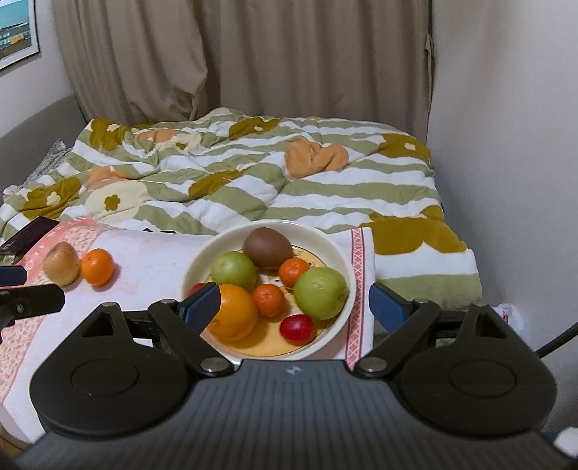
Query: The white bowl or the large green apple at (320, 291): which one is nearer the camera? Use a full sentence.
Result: Looking at the white bowl and the large green apple at (320, 291), the camera sits closer to the large green apple.
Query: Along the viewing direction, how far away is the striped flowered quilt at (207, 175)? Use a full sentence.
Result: Measured from the camera, the striped flowered quilt is 87.6 cm away.
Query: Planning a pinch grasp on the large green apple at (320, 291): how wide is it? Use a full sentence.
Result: The true width of the large green apple at (320, 291) is 5.3 cm.
